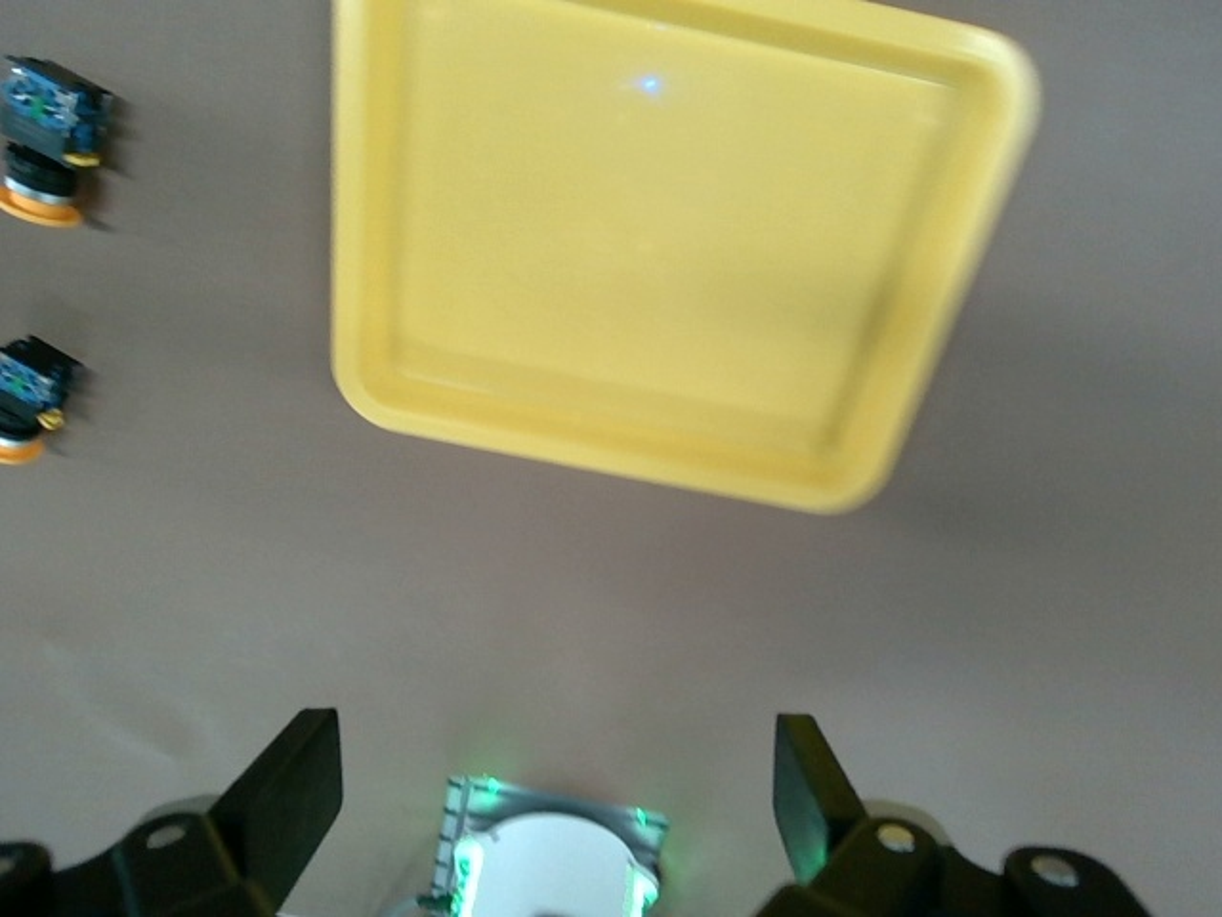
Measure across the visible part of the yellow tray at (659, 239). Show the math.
Physical size ≈ 34.9 cm
Edge pixels: (335, 253), (978, 256)
Size in the image = √((978 − 335)² + (256 − 253)²) = 643 px
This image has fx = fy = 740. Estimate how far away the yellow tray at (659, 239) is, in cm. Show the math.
Distance from the camera = focal length × physical size ÷ size in the image = 740 × 34.9 ÷ 643 = 40.2 cm
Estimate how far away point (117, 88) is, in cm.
39.6
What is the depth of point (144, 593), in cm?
55.5
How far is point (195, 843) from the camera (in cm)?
10.4
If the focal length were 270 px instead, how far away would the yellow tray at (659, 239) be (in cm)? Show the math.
Distance from the camera = focal length × physical size ÷ size in the image = 270 × 34.9 ÷ 643 = 14.7 cm
